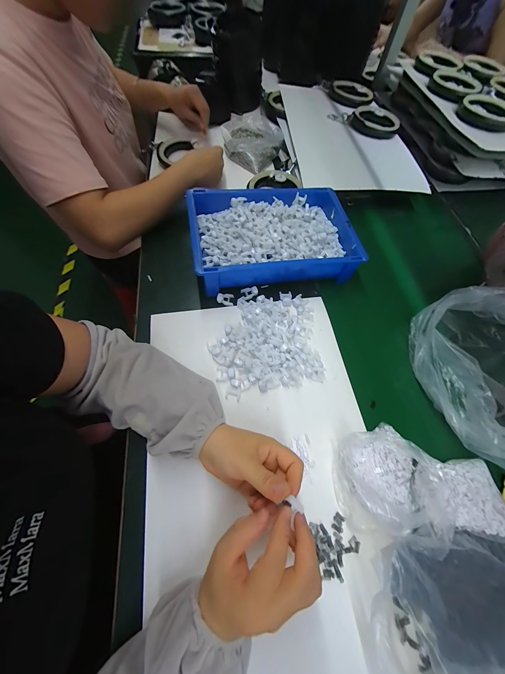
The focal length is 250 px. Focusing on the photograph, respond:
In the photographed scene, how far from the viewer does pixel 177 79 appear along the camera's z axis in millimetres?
671

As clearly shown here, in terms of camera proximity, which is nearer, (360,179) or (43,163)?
(43,163)

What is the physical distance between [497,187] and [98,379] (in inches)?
38.55

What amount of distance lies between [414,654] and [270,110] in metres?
1.061

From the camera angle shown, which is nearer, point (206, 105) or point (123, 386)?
point (123, 386)

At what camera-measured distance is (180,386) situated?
33.9 cm

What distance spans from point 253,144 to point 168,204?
273 mm

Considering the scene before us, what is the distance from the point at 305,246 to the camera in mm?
458

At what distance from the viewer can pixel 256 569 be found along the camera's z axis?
0.203m

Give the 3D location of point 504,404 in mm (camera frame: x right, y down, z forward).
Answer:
(377, 101, 369)

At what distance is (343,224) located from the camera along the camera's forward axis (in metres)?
0.481

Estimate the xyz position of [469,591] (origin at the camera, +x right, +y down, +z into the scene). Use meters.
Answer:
(0.232, 0.271, 0.263)

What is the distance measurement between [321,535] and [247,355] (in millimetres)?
249

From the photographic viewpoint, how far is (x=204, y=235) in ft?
1.570

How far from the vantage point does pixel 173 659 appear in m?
0.199

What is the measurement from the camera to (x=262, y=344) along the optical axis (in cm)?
39.0

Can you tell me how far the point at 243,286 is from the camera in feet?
1.478

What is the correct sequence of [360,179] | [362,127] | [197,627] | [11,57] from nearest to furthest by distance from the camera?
1. [197,627]
2. [11,57]
3. [362,127]
4. [360,179]

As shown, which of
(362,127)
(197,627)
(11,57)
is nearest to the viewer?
(197,627)

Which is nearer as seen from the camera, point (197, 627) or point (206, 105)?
point (197, 627)

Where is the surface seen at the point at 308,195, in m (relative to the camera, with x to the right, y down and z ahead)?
(0.116, -0.292, 0.512)

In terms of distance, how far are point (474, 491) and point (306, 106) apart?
35.19 inches

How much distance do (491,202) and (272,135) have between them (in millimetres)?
589
